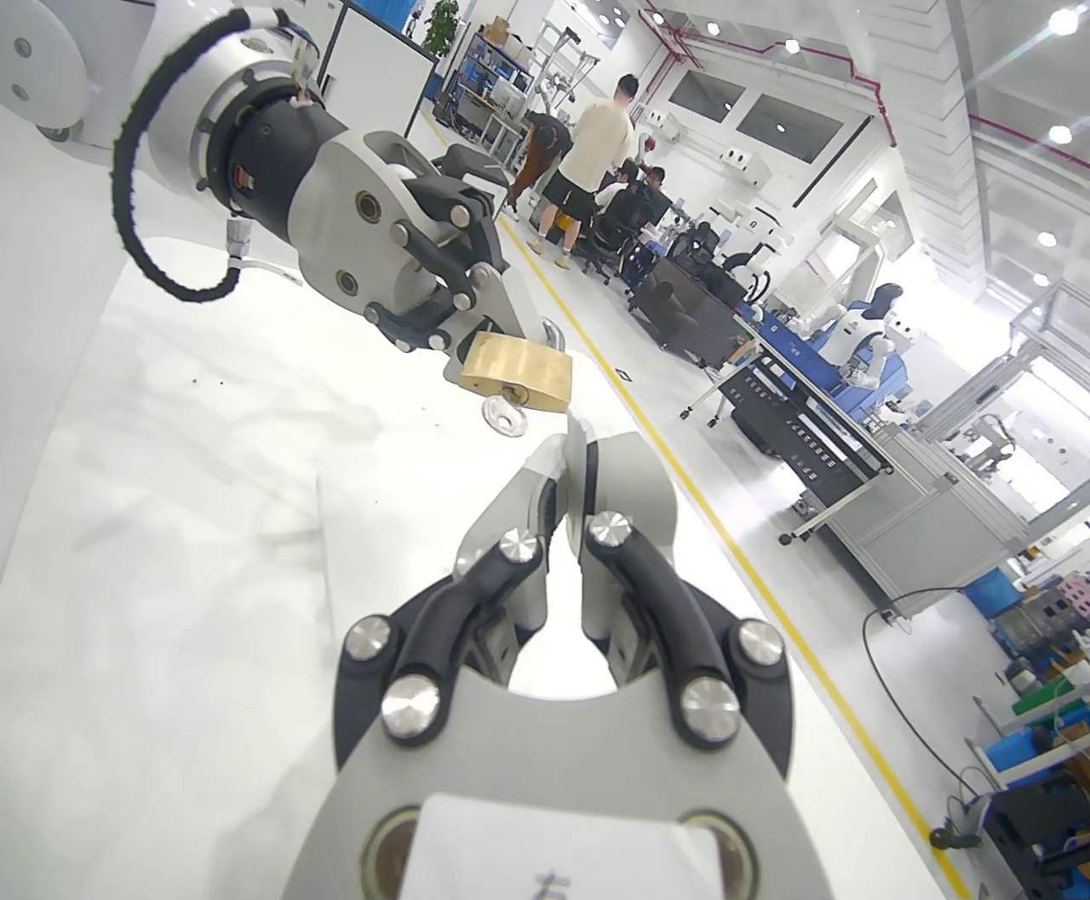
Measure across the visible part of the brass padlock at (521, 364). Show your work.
Physical size ≈ 2.9 cm
Edge pixels: (511, 401), (528, 340)
Size in the image = √((528 − 511)² + (401 − 340)²) = 63 px
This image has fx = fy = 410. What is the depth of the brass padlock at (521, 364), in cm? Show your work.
Distance from the camera = focal length × physical size / size in the image = 410 × 2.9 / 63 = 18.9 cm
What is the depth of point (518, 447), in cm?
44.0
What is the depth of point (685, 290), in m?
4.30
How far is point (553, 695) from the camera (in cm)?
26.4
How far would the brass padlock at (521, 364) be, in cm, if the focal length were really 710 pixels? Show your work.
Distance from the camera = focal length × physical size / size in the image = 710 × 2.9 / 63 = 32.7 cm
